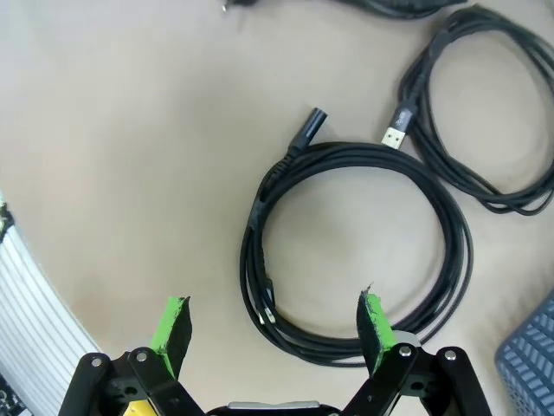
Prompt: What's the camera's distance to the spot at (497, 377)? Roughly is fine.
Response: 228 mm.

Prompt: How far away does the spot at (138, 327) sit from the point where this was shot? Roughly is fine.
Response: 248 mm.

Prompt: For this image, determine the depth of the spot at (35, 56). Roughly is fine.
Response: 227 mm.

Prompt: Report the point-to-point distance between the spot at (138, 327) and the spot at (497, 377). Roughly is fine.
Response: 352 mm.

